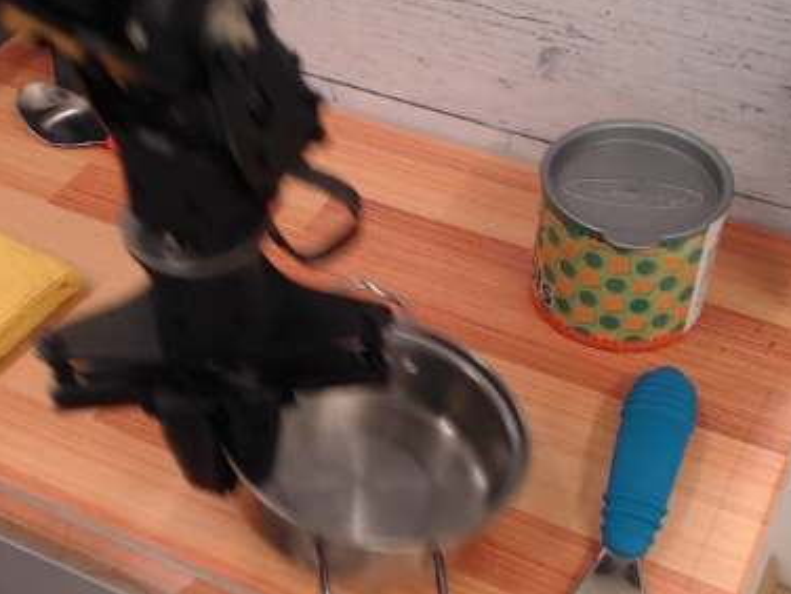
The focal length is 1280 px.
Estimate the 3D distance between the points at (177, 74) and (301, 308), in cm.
11.6
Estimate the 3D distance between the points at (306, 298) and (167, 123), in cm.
8.5
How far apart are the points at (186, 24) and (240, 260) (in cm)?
7.8
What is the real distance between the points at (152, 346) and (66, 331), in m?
0.027
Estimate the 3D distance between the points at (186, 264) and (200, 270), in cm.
0.4
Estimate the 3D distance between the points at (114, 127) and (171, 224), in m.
0.030
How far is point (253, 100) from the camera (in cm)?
31.6
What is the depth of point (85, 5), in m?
0.244
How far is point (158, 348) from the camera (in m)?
0.367
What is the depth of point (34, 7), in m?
0.234
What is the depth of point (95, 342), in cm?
37.0
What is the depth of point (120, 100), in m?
0.324
